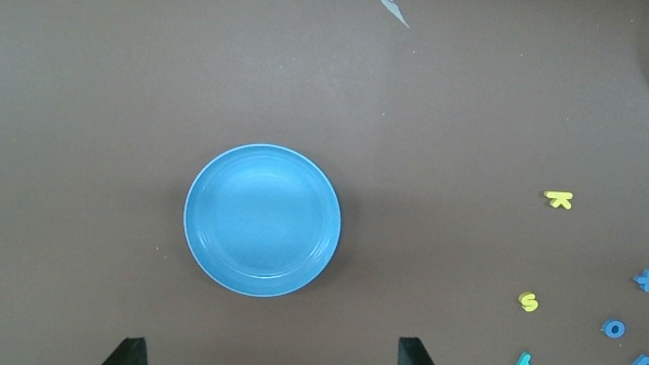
**Question:** With 20 centimetres more along my pointing direction, would I still be short of the blue plate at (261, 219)?
**Answer:** yes

**Question:** Exercise: find the lateral displacement from the fingertips to the blue plate.
**Answer:** That's 4.1 centimetres to the left.

